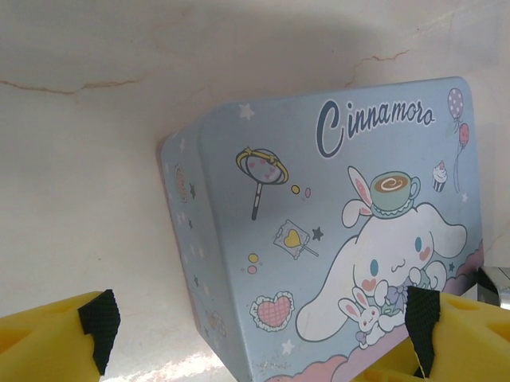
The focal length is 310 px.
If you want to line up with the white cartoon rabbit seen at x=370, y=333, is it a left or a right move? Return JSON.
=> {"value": "right"}
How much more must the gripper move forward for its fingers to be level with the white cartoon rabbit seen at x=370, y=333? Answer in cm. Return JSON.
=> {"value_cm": 3.4}
